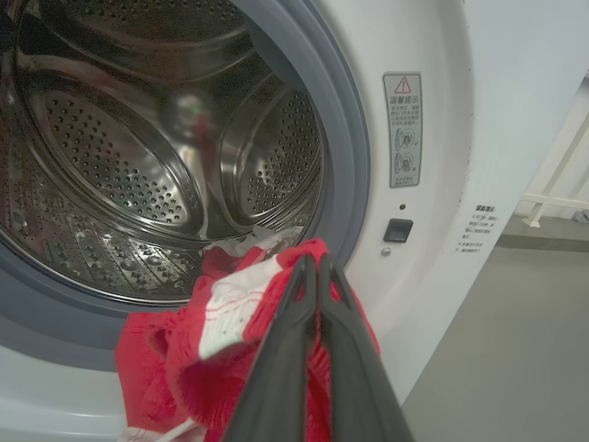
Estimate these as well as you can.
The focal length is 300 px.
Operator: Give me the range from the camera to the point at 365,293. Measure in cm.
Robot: 27.6 centimetres.
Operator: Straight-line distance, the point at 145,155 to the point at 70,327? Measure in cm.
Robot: 32.6 centimetres.
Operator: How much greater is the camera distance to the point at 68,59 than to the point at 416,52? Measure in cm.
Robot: 23.5 centimetres.
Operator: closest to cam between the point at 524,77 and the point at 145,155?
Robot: The point at 524,77.
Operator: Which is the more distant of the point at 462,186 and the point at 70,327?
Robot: The point at 70,327.
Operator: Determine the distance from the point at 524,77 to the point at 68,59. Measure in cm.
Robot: 52.6 centimetres.
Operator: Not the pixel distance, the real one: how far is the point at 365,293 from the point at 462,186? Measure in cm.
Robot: 12.7 centimetres.
